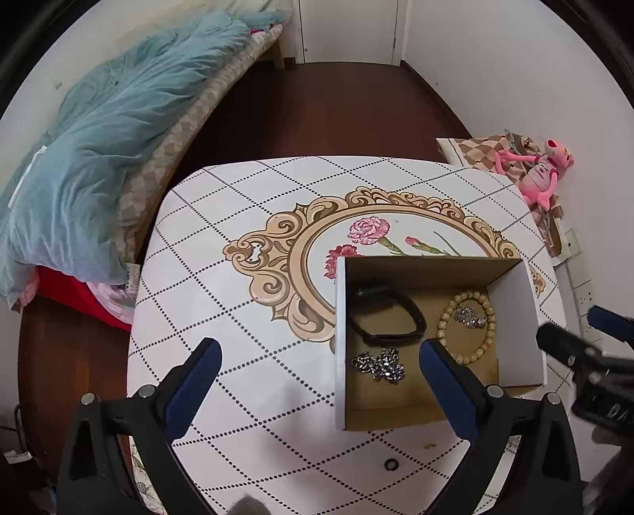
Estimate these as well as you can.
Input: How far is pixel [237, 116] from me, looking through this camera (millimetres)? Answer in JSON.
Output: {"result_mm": 1185}
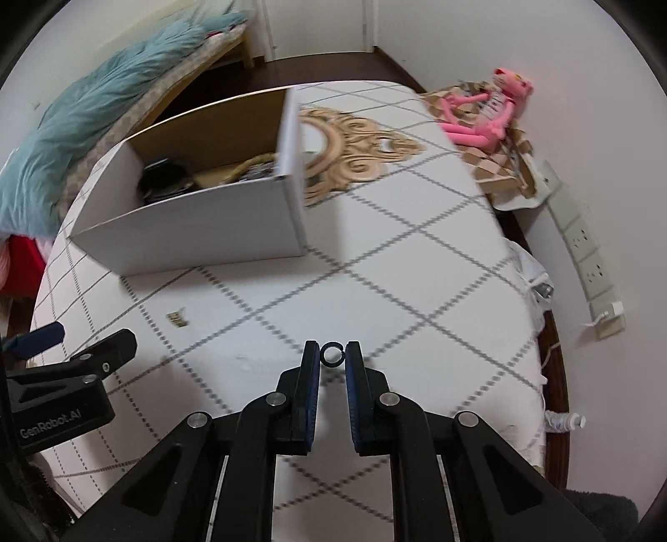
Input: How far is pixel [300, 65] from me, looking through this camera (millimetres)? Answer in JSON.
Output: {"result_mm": 1443}
